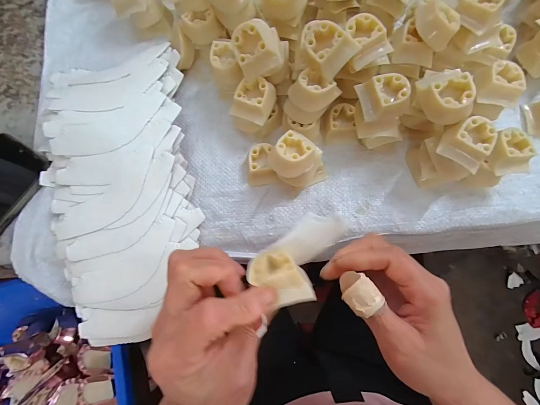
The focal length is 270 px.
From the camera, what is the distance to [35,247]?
0.261 metres

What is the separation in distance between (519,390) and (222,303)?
1.234 metres

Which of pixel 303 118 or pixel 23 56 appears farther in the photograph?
pixel 23 56

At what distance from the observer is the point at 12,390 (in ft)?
1.240

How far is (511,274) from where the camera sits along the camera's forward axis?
35.90 inches

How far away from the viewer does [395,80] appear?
0.769 ft

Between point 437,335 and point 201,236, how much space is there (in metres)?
0.205

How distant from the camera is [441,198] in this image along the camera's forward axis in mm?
272

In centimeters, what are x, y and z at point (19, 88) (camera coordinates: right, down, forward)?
(-30.1, -13.7, 31.8)

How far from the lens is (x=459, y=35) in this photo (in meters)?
0.258

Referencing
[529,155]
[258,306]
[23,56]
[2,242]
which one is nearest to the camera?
[258,306]

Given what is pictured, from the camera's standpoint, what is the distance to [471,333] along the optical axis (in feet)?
2.974

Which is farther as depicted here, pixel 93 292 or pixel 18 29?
pixel 18 29

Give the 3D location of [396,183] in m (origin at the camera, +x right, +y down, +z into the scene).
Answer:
(0.132, -0.020, 0.276)

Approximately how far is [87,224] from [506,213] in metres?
0.409

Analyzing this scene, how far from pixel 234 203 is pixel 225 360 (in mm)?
148

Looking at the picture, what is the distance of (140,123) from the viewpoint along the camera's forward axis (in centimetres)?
26.5

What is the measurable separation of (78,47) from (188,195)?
250mm

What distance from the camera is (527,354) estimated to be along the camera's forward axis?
0.875 m

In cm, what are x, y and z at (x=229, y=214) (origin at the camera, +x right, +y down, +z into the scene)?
(-4.2, 1.2, 27.0)

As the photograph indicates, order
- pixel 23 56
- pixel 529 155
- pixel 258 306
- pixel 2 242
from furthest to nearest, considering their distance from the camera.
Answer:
pixel 23 56 > pixel 2 242 > pixel 529 155 > pixel 258 306

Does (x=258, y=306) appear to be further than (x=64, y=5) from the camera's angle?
No

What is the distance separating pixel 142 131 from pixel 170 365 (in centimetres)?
21.4
